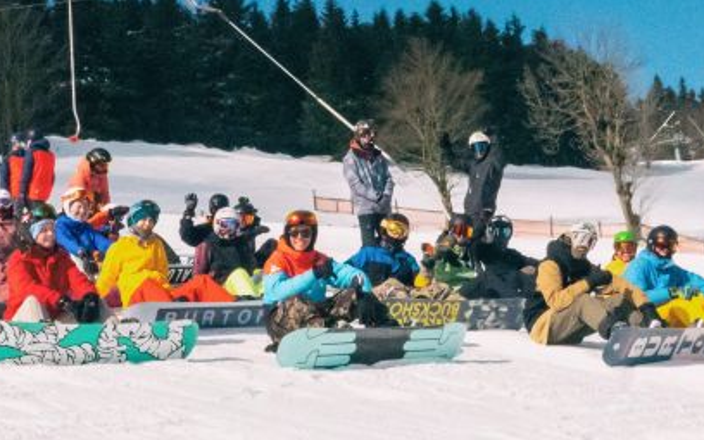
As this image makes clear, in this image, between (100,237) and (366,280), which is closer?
(366,280)

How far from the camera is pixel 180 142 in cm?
6624

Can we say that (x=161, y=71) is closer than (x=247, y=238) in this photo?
No

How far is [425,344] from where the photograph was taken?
8.88 meters

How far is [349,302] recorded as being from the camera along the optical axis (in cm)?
914

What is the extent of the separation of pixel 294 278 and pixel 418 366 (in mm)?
1359

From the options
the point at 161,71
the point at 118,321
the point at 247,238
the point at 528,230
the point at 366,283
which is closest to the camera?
the point at 118,321

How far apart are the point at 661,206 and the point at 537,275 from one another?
43.8 m

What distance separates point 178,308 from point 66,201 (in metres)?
3.13

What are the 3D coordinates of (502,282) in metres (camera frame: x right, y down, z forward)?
(1.53, 0.63, 11.96)

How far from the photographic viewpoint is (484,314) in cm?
1153

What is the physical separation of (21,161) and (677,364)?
370 inches

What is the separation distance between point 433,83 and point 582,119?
1144cm

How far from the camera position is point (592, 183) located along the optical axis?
62.4m

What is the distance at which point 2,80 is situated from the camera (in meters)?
51.7

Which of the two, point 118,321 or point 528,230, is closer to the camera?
point 118,321

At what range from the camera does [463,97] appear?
54.2 metres

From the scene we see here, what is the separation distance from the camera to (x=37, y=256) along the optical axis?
941 cm

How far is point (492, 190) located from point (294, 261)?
4760 millimetres

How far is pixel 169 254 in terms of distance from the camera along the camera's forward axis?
12863 millimetres

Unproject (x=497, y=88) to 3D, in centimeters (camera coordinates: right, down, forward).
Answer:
(994, -899, 8008)

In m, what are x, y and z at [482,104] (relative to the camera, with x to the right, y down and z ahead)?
(6.88, -6.14, 62.00)

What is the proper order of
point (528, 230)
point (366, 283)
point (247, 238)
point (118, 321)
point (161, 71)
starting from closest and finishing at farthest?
point (118, 321), point (366, 283), point (247, 238), point (528, 230), point (161, 71)
